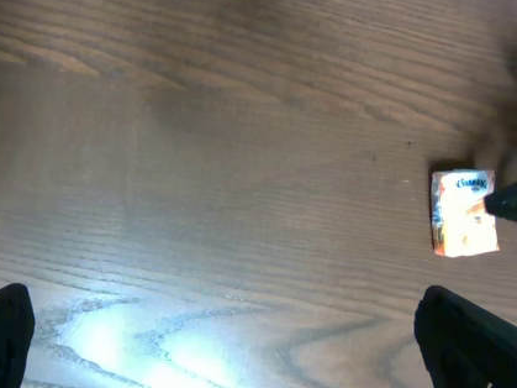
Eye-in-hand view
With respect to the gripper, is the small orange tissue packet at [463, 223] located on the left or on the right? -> Right
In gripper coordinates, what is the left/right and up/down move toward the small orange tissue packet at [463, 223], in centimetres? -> Right: 20.9 cm and down: 12.6 cm
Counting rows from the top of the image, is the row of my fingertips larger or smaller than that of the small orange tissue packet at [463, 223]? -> Larger
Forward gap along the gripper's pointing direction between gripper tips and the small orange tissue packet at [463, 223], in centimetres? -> 22.1 cm
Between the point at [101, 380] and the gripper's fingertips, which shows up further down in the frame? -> The point at [101, 380]
